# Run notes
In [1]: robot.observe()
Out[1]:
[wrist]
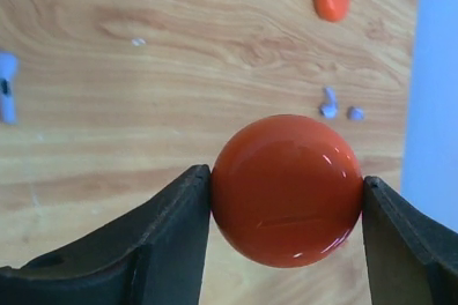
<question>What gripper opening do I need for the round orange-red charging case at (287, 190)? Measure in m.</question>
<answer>0.046 m</answer>
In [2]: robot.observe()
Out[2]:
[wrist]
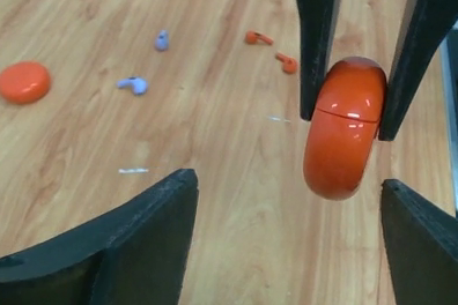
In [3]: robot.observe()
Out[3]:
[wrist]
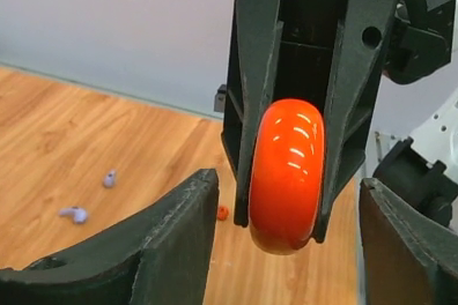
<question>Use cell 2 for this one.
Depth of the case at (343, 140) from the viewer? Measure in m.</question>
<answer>0.132 m</answer>
